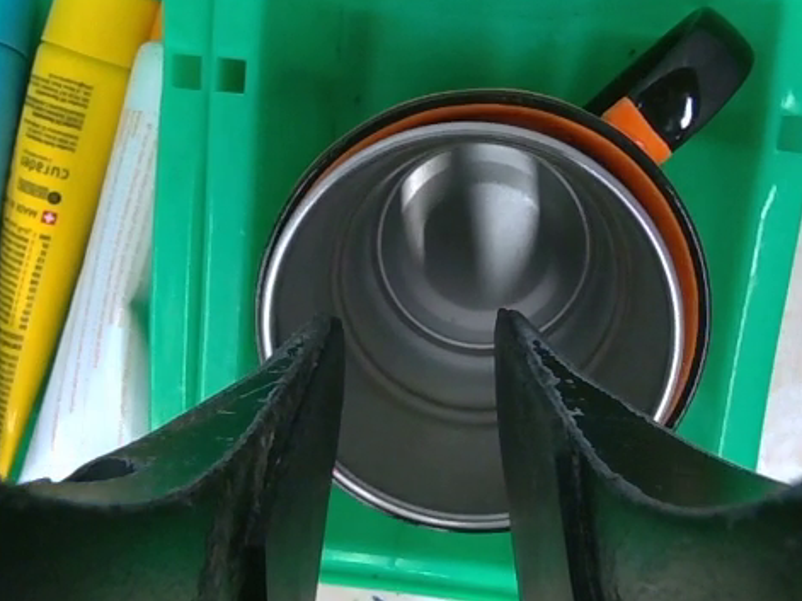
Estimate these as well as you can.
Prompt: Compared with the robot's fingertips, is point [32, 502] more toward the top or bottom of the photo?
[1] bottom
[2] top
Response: 1

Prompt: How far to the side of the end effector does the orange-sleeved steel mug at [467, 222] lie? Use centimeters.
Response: 1.1 cm to the right

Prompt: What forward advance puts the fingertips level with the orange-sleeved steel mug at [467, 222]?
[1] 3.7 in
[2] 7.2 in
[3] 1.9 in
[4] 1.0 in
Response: 4

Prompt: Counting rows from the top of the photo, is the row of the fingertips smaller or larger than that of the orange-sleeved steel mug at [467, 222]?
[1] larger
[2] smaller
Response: 1

